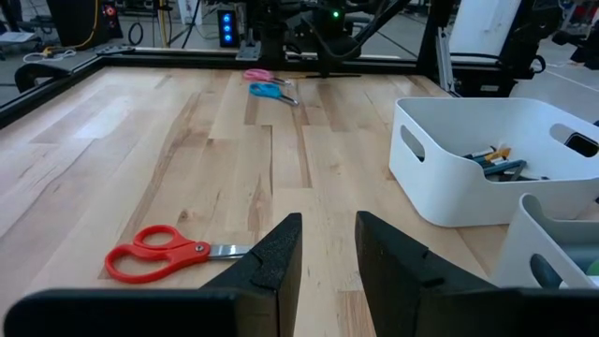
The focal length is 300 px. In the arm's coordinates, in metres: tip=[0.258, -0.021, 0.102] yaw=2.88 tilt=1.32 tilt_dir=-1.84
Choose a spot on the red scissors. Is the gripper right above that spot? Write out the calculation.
Red scissors: at (160, 252)
Where the gripper would land: below the picture
Error right in the picture ≈ -0.116 m
Error up in the picture ≈ 0.082 m
Picture right, in the arm's axes = (cos(yaw), sin(yaw)) = (cos(2.88), sin(2.88)) = (-0.966, 0.259)
Picture up, in the arm's axes = (-sin(yaw), cos(yaw)) = (-0.259, -0.966)
Move = error right * picture right + error up * picture up = -0.116 * (-0.966, 0.259) + 0.082 * (-0.259, -0.966) = (0.091, -0.109) m
Target = tip + move = (0.258, -0.021) + (0.091, -0.109) = (0.349, -0.130) m
Distance to move = sqrt(0.091^2 + (-0.109)^2) = 0.142 m
Lined up (within 0.02 m)? 0.142 >= 0.02, so no
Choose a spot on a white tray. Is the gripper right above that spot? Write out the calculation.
White tray: at (440, 168)
Where the gripper would land: below the picture
Error right in the picture ≈ 0.116 m
Error up in the picture ≈ 0.144 m
Picture right, in the arm's axes = (cos(yaw), sin(yaw)) = (cos(2.88), sin(2.88)) = (-0.966, 0.259)
Picture up, in the arm's axes = (-sin(yaw), cos(yaw)) = (-0.259, -0.966)
Move = error right * picture right + error up * picture up = 0.116 * (-0.966, 0.259) + 0.144 * (-0.259, -0.966) = (-0.149, -0.109) m
Target = tip + move = (0.258, -0.021) + (-0.149, -0.109) = (0.109, -0.130) m
Distance to move = sqrt((-0.149)^2 + (-0.109)^2) = 0.185 m
Lined up (within 0.02 m)? 0.185 >= 0.02, so no
